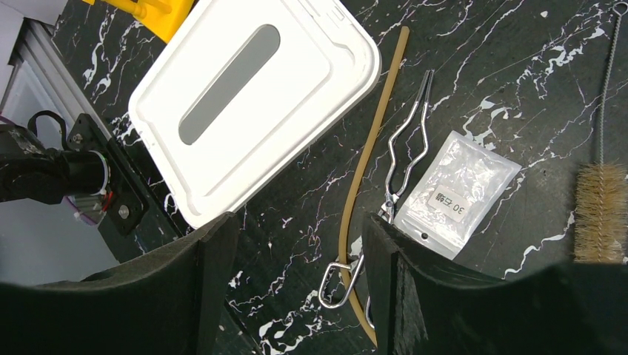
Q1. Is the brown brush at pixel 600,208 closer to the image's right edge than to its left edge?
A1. yes

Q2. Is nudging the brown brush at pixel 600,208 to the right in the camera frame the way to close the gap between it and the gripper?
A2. no

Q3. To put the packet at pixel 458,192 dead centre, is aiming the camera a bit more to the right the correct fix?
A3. yes

